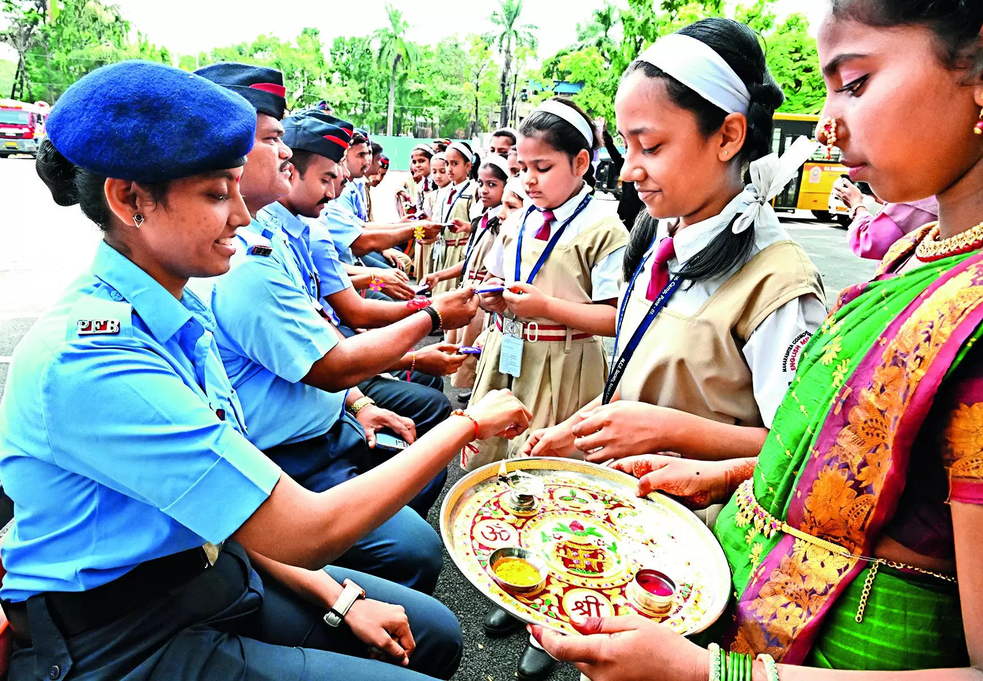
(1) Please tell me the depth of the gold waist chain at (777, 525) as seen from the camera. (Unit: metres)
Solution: About 0.638 m.
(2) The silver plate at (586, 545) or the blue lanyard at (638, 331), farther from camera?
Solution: The blue lanyard.
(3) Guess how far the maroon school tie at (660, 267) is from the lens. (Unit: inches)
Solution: About 37.3 in.
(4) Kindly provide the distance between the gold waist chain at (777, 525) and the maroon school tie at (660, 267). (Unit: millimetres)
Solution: About 404 mm.
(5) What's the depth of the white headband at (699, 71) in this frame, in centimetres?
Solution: About 85.4 cm.
